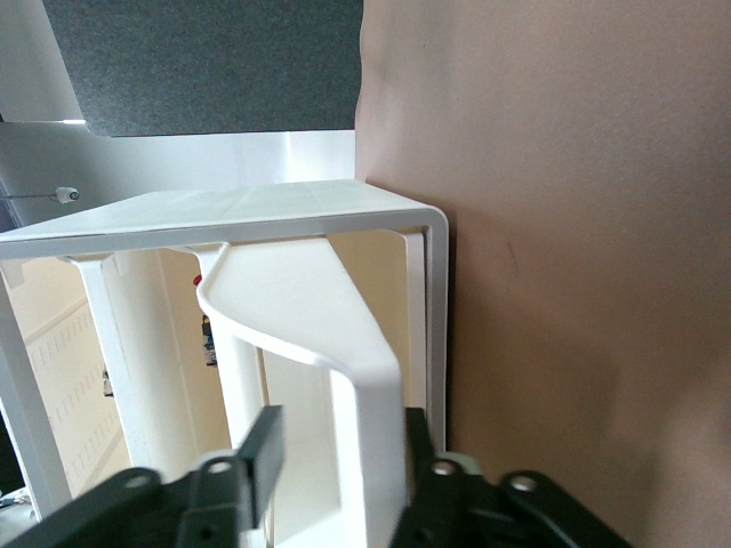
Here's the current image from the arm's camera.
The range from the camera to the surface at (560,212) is 6.9 in.
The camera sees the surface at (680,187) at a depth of 4.7 in.
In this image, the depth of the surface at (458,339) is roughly 12.0 in.
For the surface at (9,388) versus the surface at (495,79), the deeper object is the surface at (9,388).
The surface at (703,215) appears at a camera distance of 4.5 in.
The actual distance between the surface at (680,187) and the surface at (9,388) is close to 14.0 in.
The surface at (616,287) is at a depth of 5.8 in.
